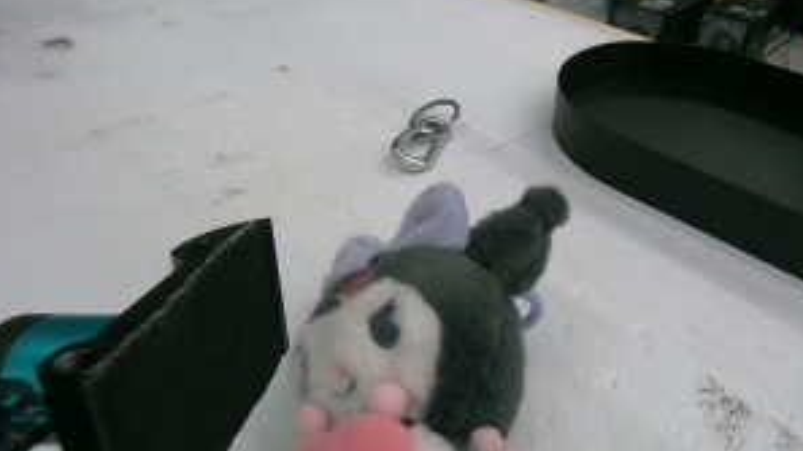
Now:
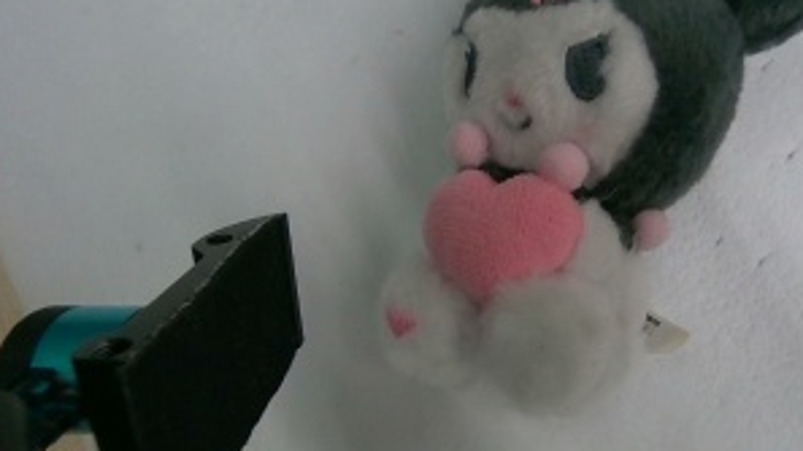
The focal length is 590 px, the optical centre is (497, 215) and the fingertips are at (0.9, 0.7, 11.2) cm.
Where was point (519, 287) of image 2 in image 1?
out of view
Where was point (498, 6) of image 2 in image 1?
[318, 316]
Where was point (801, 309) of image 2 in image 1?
out of view
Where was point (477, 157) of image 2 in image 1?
[318, 428]
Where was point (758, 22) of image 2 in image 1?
[508, 272]
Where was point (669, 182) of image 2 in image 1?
[484, 396]
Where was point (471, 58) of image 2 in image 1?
[305, 361]
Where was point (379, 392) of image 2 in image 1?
out of view
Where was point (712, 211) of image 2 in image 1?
[567, 448]
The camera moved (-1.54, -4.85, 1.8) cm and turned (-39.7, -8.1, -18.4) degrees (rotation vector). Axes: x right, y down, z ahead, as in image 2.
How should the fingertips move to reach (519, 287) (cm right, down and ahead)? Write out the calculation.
Same point in image 1: out of view, so can't triangulate
Depth ≈ 9.9 cm
Right of the camera = (x - centre x) · depth / focal length = (519 - 497) · 9.9 / 590 = 0.4 cm
Down from the camera = (y - centre y) · depth / focal length = (287 - 215) · 9.9 / 590 = 1.2 cm
Offset = (right, down, depth) - fingertips = (0.4, 1.2, 9.9) - (0.9, 0.7, 11.2) = (-0.5, 0.5, -1.3) cm
Between the fingers? yes
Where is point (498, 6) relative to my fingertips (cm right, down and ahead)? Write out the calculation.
Same point in image 1: (318, 316)
Lens distortion: small
With the camera's turn undone = (318, 316) rotated by (39.7, 8.1, 18.4) degrees = (434, -175)
Disparity in y = -175 - 6 = -181 px
Pixels from centre = -175 - 215 = -390 px
Depth = (focal length · move down - pixels from centre · move ahead) / disparity = (590 · (-4.85) - (-390) · 1.8) / (-181) = (-2861.5 - (-702)) / (-181) = -2159.5 / (-181) = 11.9 cm
Right of the camera = (x - centre x) · depth / focal length = (498 - 497) · 11.9 / 590 = 0.0 cm
Down from the camera = (y - centre y) · depth / focal length = (6 - 215) · 11.9 / 590 = -4.2 cm
Offset = (right, down, depth) - fingertips = (0.0, -4.2, 11.9) - (0.9, 0.7, 11.2) = (-0.9, -4.9, 0.7) cm
Between the fingers? no
